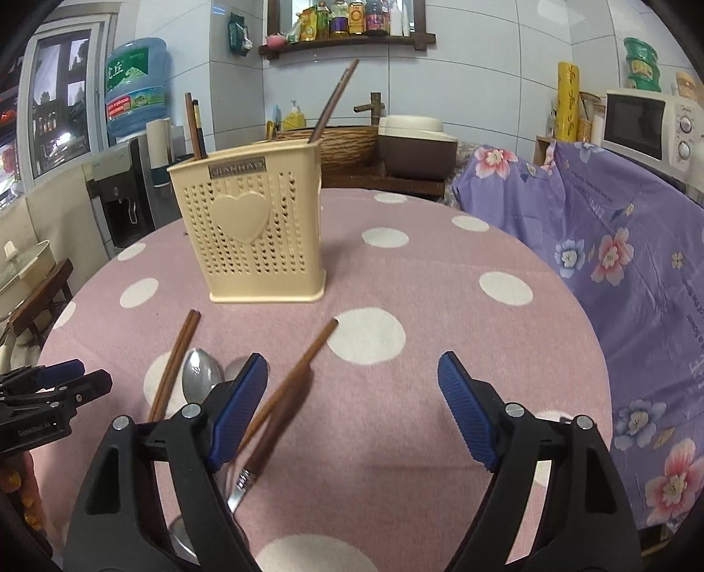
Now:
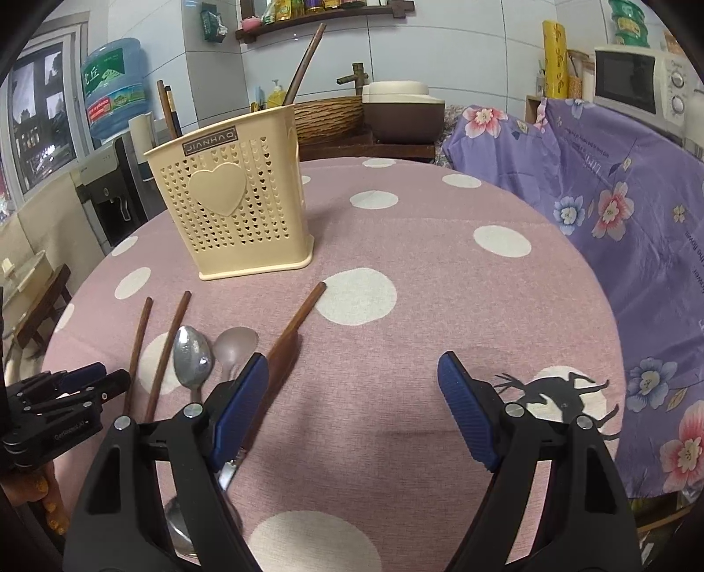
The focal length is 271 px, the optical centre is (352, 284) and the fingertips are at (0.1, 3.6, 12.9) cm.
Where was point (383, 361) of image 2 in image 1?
[390, 400]
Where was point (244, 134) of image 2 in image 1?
[272, 166]
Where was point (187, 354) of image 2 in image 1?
[197, 377]
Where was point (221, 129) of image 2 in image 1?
[250, 157]
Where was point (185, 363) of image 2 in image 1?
[195, 386]
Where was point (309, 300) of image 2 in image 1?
[321, 336]
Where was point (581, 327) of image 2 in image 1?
[575, 374]
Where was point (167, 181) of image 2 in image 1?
[189, 201]
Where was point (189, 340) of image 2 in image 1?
[201, 363]
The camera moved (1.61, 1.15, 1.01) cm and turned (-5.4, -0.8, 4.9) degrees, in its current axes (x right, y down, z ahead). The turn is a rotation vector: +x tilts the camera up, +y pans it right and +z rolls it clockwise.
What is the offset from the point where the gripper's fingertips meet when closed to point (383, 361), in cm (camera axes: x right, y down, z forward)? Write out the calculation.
In image 1: (390, 400)
Lens distortion: too large to triangulate
Depth by eye ≈ 18.0 cm
Right of the camera ≈ 2.1 cm
Down from the camera ≈ 5.3 cm
From the fingertips = (right, down, depth) - fingertips = (2.1, 5.3, 18.0) - (0.1, 3.6, 12.9) = (2.0, 1.7, 5.1) cm
Is that point where the fingertips would close? no
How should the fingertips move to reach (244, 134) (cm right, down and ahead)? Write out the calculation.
In image 1: (272, 166)
Lens distortion: too large to triangulate
Depth by eye ≈ 17.9 cm
Right of the camera ≈ -8.6 cm
Down from the camera ≈ -11.9 cm
From the fingertips = (right, down, depth) - fingertips = (-8.6, -11.9, 17.9) - (0.1, 3.6, 12.9) = (-8.7, -15.5, 5.0) cm
Is that point where the fingertips would close? no
